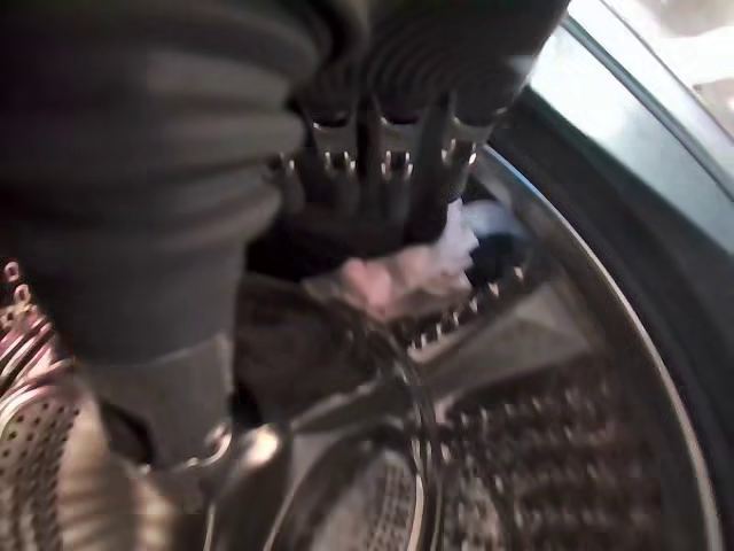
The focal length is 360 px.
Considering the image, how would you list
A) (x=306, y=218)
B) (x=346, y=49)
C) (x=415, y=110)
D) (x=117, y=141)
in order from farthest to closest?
(x=306, y=218) > (x=415, y=110) > (x=346, y=49) > (x=117, y=141)

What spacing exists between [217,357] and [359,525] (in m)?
0.465

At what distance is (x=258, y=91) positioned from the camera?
2.44 inches

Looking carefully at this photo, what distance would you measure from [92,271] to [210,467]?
0.085 metres

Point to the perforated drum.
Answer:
(549, 459)

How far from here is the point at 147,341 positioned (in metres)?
0.084

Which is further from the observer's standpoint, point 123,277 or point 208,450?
point 208,450

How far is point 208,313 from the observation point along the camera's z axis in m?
0.088

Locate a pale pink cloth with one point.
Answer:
(400, 277)

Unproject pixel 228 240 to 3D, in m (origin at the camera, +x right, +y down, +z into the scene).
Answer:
(-0.026, -0.011, 0.077)

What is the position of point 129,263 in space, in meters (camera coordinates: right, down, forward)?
(-0.042, -0.006, 0.070)

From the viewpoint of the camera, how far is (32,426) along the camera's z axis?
0.373m

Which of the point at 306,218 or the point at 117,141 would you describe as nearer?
the point at 117,141

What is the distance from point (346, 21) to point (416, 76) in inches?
1.07

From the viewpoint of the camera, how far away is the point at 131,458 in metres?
0.117

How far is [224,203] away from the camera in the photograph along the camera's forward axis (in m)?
0.071

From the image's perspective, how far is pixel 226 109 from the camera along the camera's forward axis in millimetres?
59

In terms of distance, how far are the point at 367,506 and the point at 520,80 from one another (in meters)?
0.510

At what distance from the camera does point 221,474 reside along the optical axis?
13.0 centimetres
